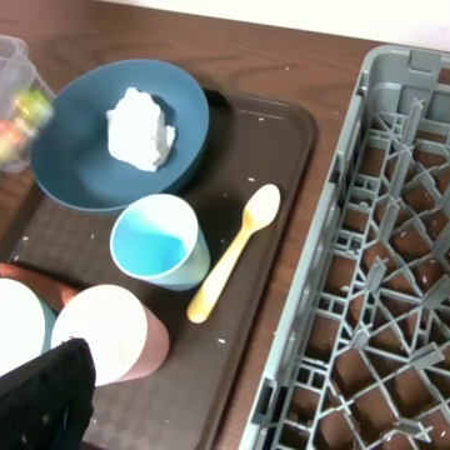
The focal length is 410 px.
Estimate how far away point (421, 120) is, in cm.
44.8
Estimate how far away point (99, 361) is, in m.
0.302
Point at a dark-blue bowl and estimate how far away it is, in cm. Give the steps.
Location: (90, 181)
Edges: (31, 164), (208, 106)
Size in the image = √((208 - 31)² + (164 - 106)²) = 186 px
Actual size ≈ 20.2 cm
Depth = focal length · actual size / size in the image = 410 · 20.2 / 186 = 44.5 cm
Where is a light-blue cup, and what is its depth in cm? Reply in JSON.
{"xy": [159, 249], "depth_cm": 39.0}
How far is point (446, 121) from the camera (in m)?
0.449
